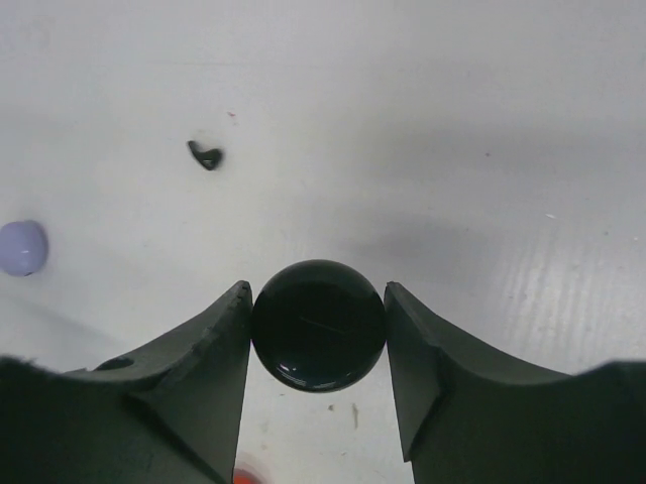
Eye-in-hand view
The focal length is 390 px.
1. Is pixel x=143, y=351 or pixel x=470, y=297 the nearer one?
pixel x=143, y=351
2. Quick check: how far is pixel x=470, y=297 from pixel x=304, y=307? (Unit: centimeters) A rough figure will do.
12
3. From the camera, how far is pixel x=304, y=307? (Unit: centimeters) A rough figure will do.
13
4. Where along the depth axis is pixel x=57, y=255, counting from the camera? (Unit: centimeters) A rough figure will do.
34
